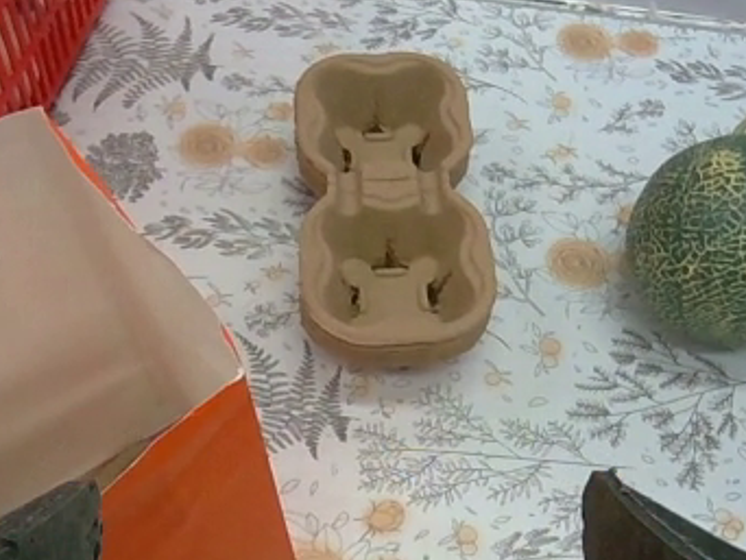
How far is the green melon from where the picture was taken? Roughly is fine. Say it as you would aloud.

seventeen inches

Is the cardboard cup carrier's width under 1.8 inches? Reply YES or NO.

NO

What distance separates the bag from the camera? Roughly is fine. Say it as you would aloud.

nine inches

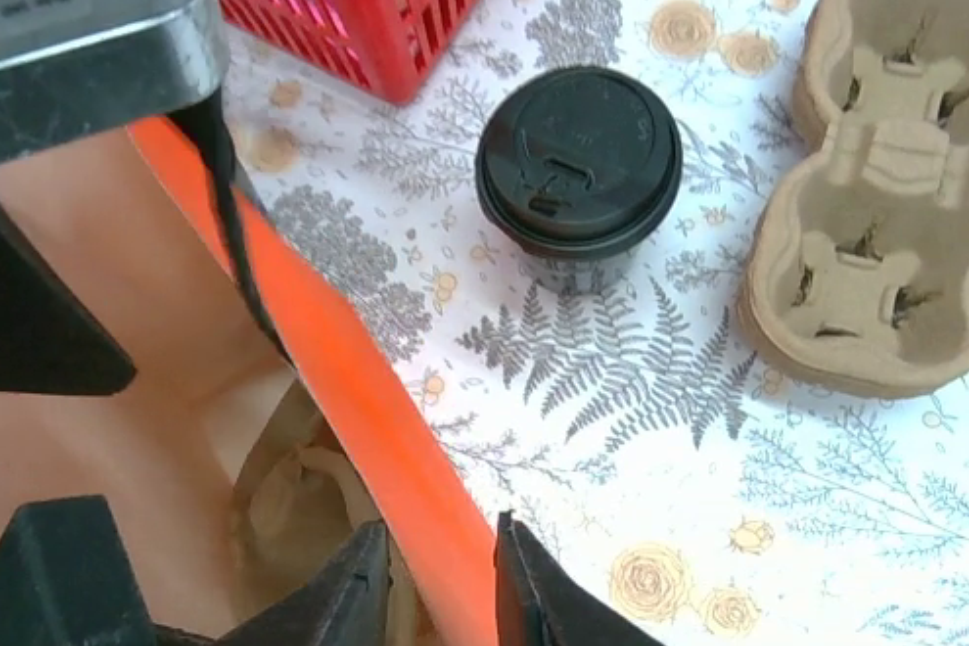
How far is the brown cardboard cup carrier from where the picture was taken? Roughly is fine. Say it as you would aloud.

thirteen inches

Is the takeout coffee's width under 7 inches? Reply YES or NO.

YES

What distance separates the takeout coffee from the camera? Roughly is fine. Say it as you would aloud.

thirteen inches

